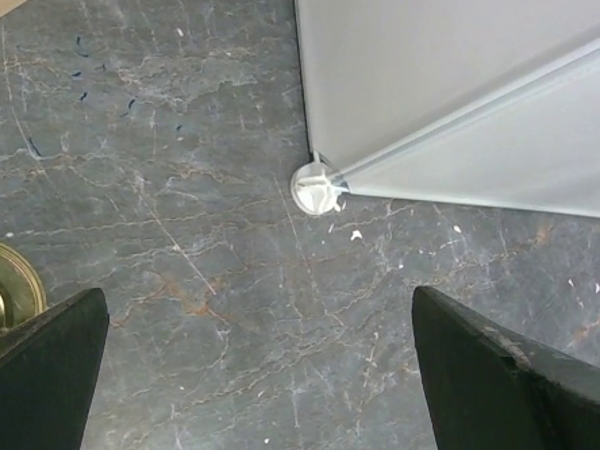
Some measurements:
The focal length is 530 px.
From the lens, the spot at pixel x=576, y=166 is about 14.6in away.
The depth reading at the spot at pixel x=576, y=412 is 2.7in.
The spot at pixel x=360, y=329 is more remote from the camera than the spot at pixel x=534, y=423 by 11.4in.
